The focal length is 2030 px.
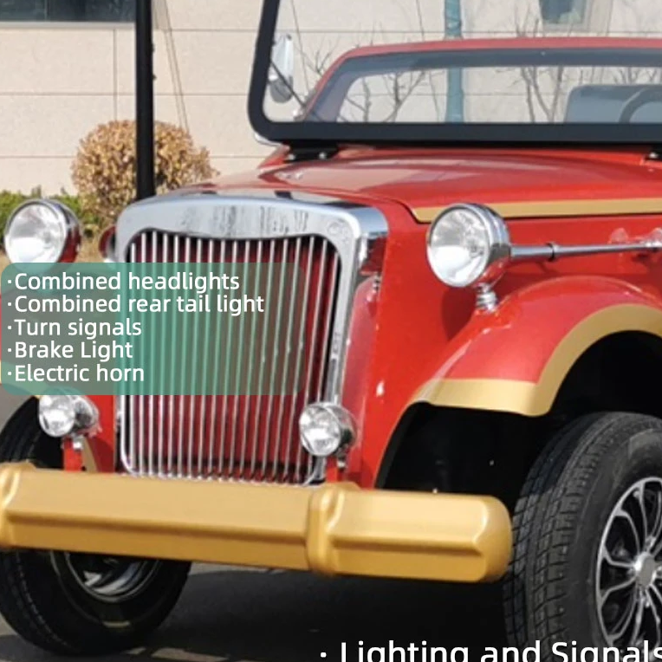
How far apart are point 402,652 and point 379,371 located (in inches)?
47.2

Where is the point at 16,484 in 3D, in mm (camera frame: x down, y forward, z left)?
(406, 5356, 829)

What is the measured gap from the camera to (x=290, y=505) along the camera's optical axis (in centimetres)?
499

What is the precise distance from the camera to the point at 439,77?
6.51m

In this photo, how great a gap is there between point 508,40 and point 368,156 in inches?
24.2

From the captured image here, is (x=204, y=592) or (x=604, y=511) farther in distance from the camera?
(x=204, y=592)

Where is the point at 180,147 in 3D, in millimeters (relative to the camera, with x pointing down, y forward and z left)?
(-1615, 17896, 1325)

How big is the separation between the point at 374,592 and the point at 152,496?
1971 mm

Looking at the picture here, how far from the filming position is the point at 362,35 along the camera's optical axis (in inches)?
263

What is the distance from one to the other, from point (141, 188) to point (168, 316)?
78.6 inches

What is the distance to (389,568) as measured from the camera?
16.2ft

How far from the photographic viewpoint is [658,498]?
5.33 metres

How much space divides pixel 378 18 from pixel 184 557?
227cm

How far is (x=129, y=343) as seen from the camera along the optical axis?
568 cm

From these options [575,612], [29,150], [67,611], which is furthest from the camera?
[29,150]

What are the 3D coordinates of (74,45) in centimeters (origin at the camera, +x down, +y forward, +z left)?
(-284, 2018, 254)

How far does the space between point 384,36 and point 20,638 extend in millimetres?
2265

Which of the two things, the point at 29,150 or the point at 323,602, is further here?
the point at 29,150

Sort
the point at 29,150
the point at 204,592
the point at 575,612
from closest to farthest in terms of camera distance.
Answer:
the point at 575,612, the point at 204,592, the point at 29,150

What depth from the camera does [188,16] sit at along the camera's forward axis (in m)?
20.0

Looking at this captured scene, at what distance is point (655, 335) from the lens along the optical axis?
5.44m

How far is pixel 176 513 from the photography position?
5.12 metres
